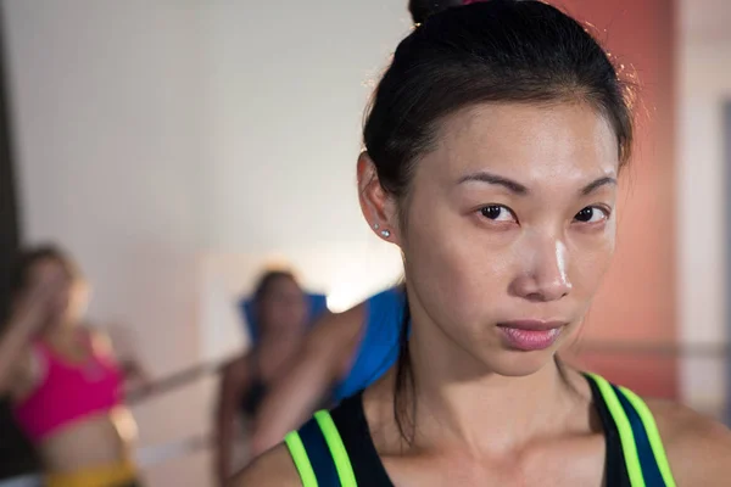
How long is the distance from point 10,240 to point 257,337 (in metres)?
1.02

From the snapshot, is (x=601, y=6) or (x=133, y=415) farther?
(x=133, y=415)

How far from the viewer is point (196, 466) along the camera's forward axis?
4156 millimetres

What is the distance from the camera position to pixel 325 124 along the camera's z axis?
3.93 meters

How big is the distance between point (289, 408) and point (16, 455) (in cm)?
199

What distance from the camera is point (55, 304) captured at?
2.93m

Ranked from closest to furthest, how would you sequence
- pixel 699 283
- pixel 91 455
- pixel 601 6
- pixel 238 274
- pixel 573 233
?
1. pixel 573 233
2. pixel 601 6
3. pixel 91 455
4. pixel 699 283
5. pixel 238 274

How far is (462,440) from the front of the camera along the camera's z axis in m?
0.79

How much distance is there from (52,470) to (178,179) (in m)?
1.72

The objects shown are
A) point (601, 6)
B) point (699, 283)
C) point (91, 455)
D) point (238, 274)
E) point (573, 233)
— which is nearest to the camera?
point (573, 233)

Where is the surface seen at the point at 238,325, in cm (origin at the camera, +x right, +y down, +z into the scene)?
(-53, 34, 420)

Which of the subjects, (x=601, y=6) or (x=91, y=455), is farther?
(x=91, y=455)

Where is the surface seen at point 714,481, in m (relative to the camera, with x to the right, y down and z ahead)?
(0.26, 0.18, 0.75)

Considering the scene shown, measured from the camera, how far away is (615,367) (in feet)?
12.7

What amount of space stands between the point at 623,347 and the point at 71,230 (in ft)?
7.05

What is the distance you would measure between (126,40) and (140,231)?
30.8 inches

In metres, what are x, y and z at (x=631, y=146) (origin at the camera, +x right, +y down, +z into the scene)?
(0.21, -0.08, 0.80)

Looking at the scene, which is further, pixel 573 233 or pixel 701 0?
pixel 701 0

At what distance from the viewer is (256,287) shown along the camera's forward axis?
128 inches

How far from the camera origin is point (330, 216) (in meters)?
4.06

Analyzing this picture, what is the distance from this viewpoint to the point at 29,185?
152 inches

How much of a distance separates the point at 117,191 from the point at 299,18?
3.30 feet

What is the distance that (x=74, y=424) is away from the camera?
2.81 m
